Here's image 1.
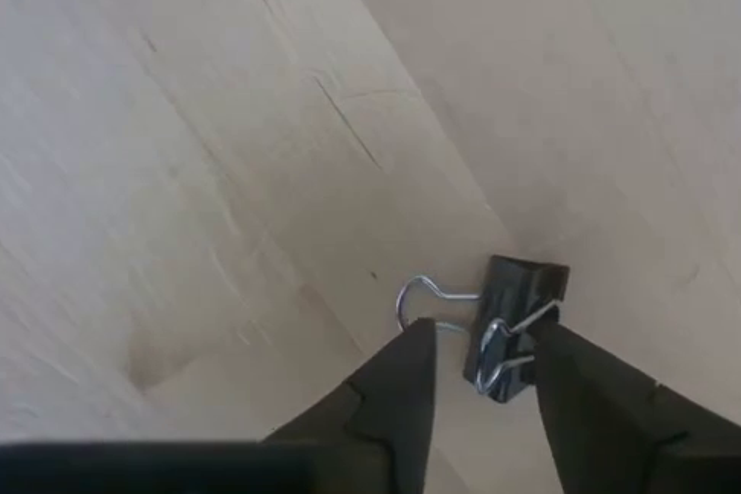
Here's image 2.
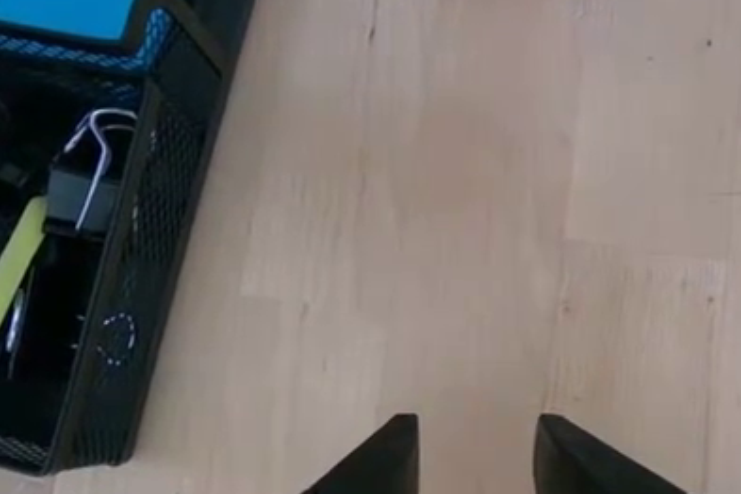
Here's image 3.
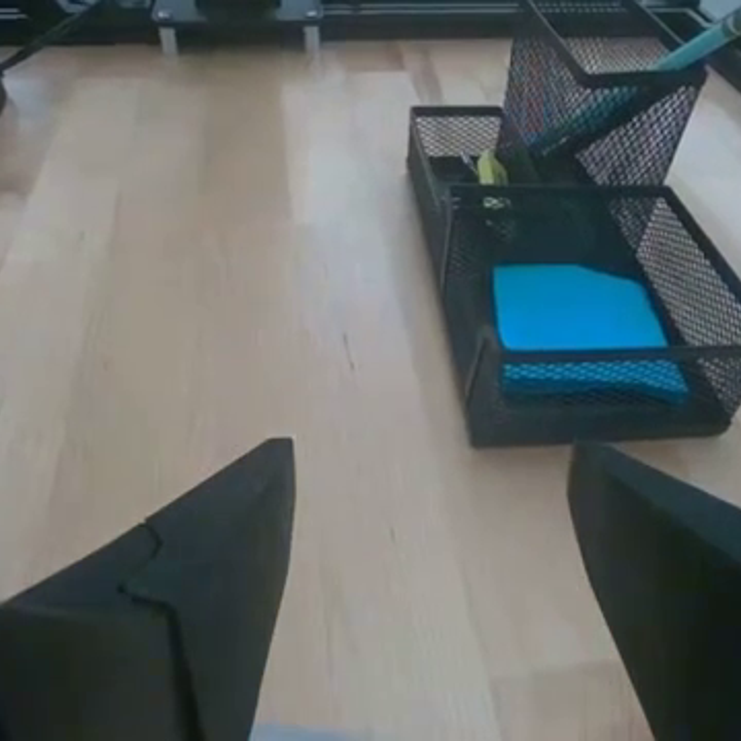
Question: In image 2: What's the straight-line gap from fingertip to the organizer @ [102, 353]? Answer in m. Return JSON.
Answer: {"answer_m": 0.107}

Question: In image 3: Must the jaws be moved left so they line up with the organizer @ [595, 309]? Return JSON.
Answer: {"answer": false}

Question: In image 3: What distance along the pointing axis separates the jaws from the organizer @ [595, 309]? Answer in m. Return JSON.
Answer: {"answer_m": 0.201}

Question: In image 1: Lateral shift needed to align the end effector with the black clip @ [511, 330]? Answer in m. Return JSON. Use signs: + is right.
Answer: {"right_m": 0.006}

